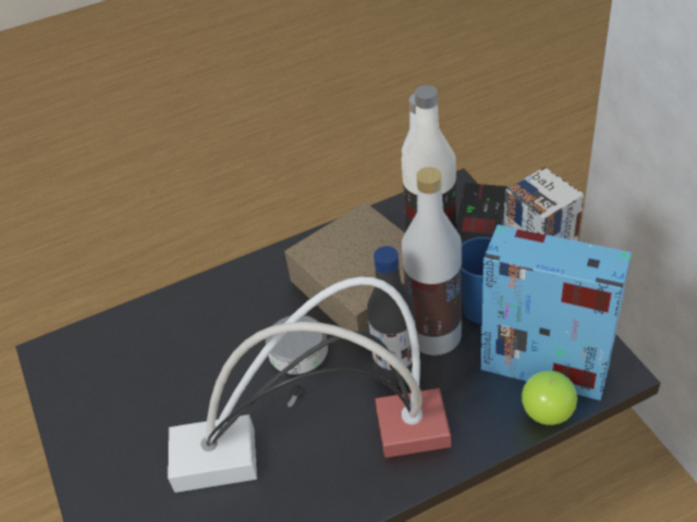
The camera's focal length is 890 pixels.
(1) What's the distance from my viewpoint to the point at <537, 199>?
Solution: 116 cm.
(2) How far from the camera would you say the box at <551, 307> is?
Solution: The box at <551, 307> sits about 107 cm away.
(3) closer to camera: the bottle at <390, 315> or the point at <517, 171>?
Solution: Looks like the bottle at <390, 315>.
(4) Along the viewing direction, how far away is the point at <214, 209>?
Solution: 245 cm from the camera.
